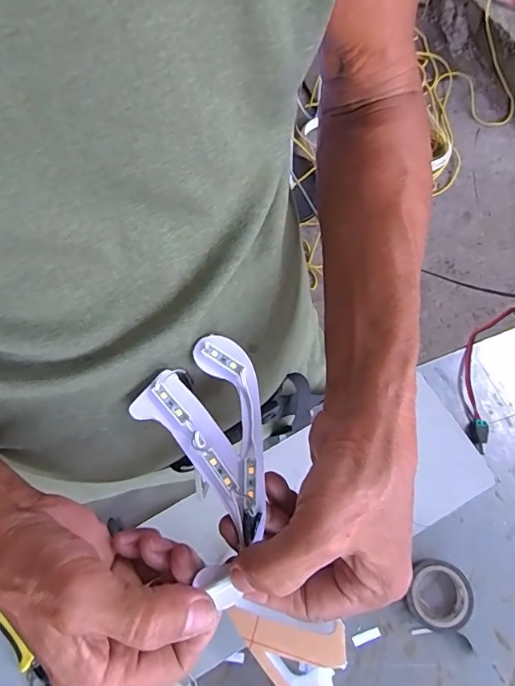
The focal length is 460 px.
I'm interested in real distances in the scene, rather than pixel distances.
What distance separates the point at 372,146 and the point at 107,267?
0.18 meters

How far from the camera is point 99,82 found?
164 mm

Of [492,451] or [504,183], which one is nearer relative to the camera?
[492,451]

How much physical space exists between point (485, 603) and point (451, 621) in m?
0.04

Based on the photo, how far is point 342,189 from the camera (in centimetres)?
30.4

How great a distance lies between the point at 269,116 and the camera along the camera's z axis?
24.3 centimetres

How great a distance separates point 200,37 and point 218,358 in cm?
15.0

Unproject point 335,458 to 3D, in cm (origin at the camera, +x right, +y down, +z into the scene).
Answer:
(3.6, 5.4, 21.2)

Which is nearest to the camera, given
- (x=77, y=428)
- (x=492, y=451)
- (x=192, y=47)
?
(x=192, y=47)

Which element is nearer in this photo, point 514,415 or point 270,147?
point 270,147

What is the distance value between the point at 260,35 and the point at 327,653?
425 millimetres

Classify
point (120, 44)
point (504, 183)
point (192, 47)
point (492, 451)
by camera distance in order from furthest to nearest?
point (504, 183) > point (492, 451) > point (192, 47) > point (120, 44)

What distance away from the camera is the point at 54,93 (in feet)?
0.53

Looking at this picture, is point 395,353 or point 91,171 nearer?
point 91,171

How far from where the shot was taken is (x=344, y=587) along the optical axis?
22.5 cm

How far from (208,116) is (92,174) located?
0.06 m

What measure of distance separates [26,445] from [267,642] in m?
0.26

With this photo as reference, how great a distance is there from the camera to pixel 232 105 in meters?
0.22

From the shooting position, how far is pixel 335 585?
22.9 centimetres

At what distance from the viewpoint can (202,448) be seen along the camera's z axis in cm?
24.3

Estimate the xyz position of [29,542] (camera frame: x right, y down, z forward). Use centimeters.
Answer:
(-10.4, 9.1, 20.9)

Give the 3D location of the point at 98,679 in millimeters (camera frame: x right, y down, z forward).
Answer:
(-71, 151, 205)

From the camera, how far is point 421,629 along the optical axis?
408 mm
